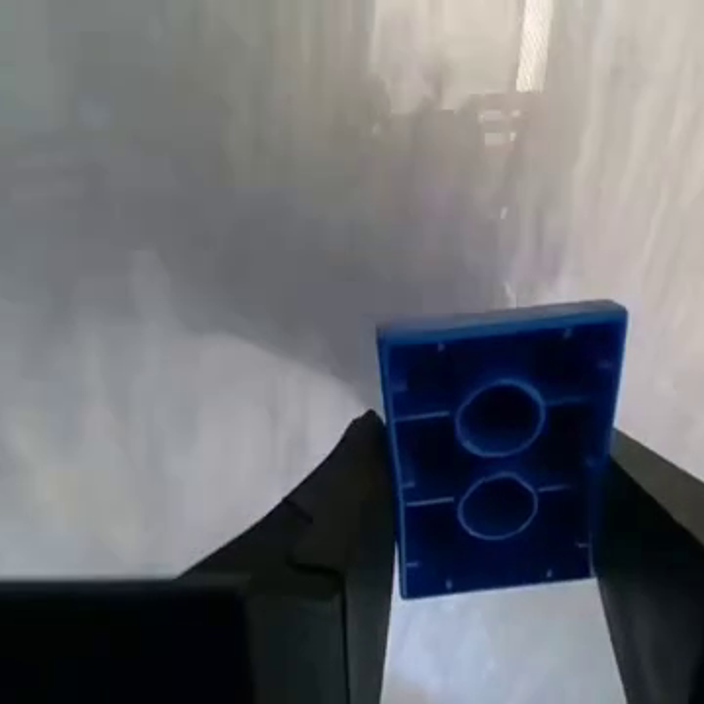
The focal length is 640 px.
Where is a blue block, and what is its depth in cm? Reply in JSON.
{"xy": [497, 380], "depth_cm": 8.3}
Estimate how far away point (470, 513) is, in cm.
9.0
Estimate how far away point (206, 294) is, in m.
0.102
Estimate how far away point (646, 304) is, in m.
0.124
